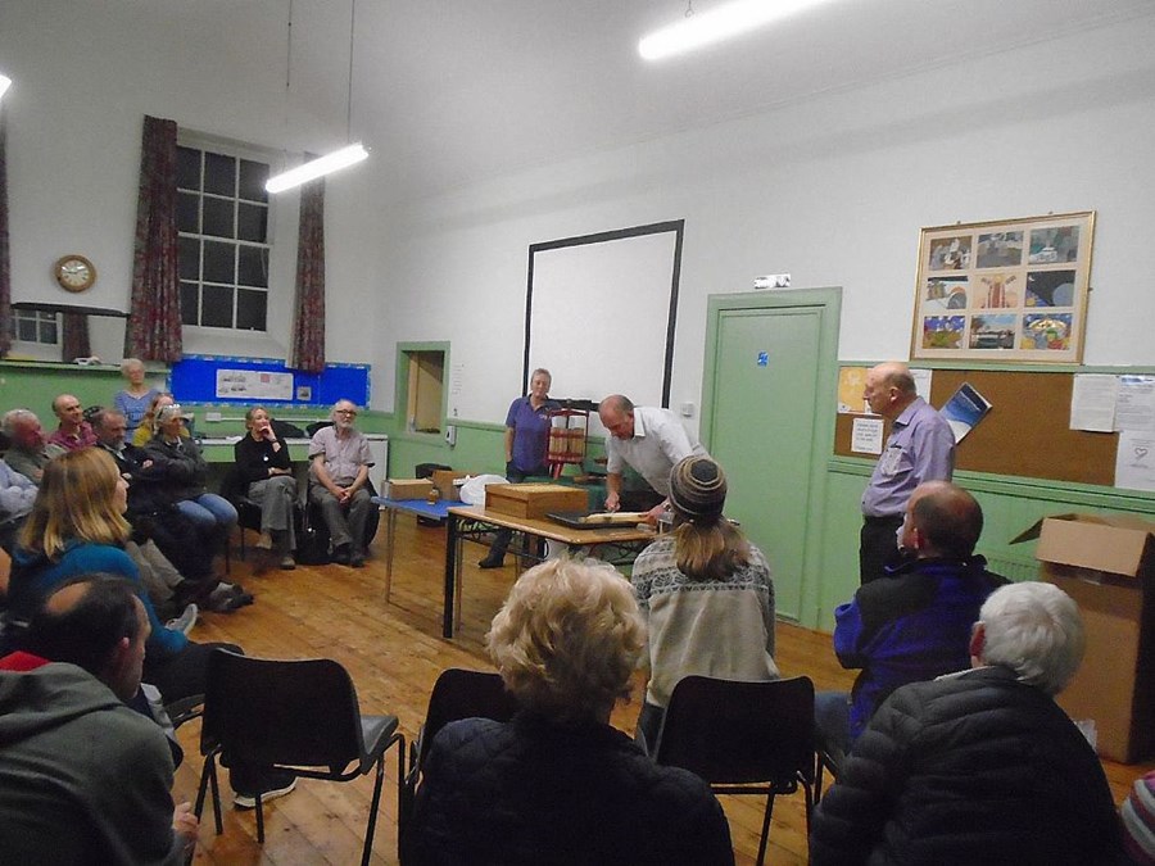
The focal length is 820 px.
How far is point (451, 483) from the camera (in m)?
5.285
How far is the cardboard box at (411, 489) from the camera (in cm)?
514.1
